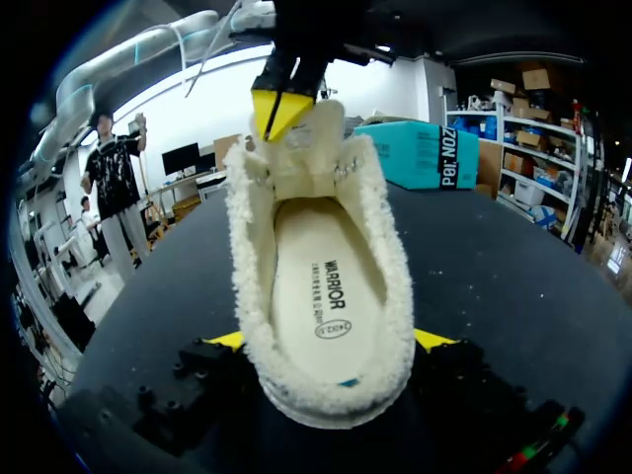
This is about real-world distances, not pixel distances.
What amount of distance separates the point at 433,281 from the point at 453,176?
0.376 meters

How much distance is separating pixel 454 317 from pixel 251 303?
0.124m

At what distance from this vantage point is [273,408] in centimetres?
7.4

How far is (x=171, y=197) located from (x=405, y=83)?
4.536 meters

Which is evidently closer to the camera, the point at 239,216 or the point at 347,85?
the point at 239,216

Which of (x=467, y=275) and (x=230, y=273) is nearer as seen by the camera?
(x=467, y=275)

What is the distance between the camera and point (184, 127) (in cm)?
222.0

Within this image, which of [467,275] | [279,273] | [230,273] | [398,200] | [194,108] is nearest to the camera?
[279,273]

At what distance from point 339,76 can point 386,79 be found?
0.884m

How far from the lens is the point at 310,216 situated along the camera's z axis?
0.156 meters

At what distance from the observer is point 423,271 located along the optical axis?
16.4 centimetres

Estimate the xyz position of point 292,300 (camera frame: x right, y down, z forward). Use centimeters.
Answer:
(-2.0, 2.6, 10.8)

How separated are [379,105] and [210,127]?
2.792 metres

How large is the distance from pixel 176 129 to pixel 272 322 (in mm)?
3764

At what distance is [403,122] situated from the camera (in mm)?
336

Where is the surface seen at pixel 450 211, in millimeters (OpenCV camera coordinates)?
(193, -65, 286)

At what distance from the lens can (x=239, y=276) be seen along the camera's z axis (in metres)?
0.079

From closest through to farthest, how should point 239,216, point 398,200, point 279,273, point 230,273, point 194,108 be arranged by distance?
point 239,216, point 279,273, point 230,273, point 398,200, point 194,108

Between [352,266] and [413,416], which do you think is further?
[352,266]

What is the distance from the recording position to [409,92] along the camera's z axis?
2771 millimetres

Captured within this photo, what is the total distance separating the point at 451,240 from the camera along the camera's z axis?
0.206 m

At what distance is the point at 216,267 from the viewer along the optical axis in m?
0.192

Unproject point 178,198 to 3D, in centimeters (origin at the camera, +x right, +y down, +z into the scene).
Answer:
(-243.1, -85.7, 259.8)
